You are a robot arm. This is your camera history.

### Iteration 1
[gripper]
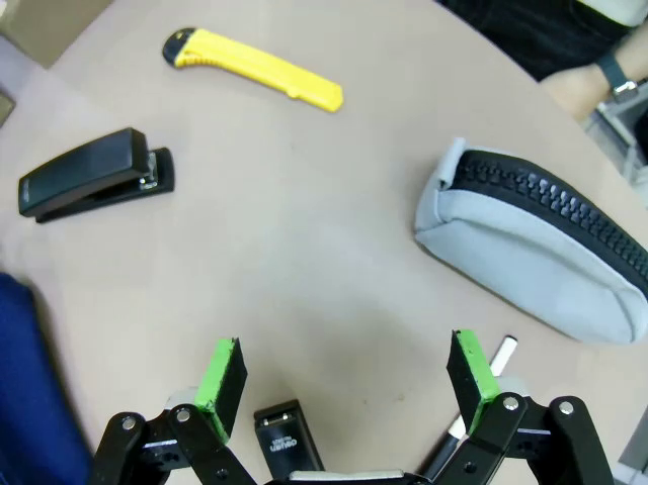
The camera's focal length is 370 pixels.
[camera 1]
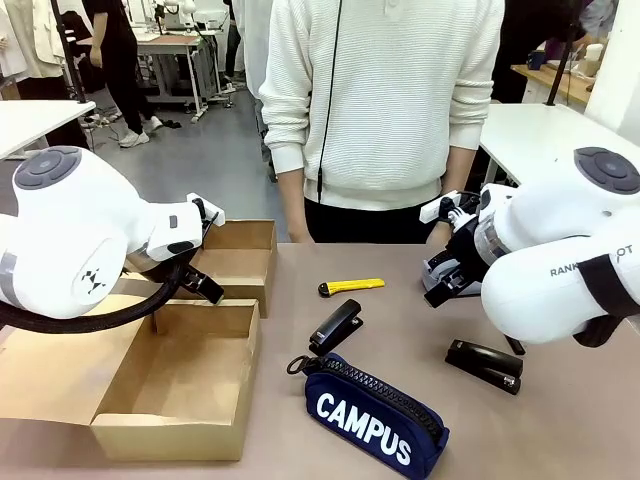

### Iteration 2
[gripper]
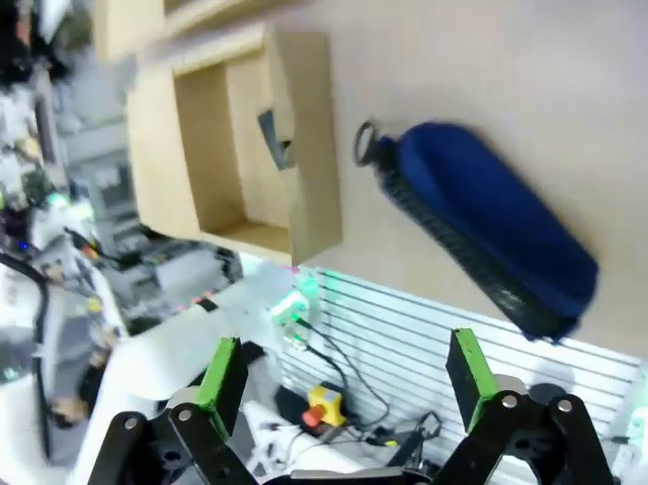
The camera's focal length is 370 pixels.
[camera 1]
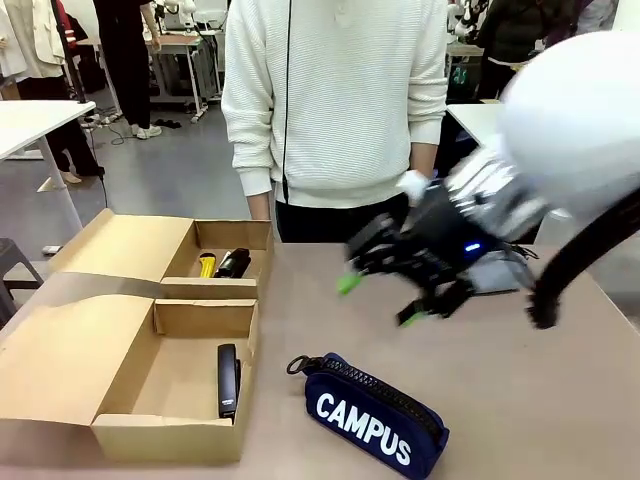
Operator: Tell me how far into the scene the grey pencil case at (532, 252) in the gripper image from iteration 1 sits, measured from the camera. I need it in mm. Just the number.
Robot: 196
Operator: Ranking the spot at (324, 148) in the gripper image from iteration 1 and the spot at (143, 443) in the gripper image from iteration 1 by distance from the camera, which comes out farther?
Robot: spot at (324, 148) in the gripper image from iteration 1
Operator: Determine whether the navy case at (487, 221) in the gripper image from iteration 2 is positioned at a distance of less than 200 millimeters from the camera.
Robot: No.
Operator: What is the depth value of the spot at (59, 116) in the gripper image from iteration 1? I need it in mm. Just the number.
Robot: 234
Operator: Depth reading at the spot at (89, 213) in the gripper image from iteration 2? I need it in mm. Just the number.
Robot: 1709
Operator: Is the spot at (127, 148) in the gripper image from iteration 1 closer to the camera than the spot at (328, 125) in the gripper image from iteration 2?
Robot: Yes.
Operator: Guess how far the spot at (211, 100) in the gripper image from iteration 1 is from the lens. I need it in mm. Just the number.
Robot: 251
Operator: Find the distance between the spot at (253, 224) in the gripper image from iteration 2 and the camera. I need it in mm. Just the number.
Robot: 525
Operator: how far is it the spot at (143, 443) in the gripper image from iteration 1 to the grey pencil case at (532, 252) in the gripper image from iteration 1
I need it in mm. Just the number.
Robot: 213
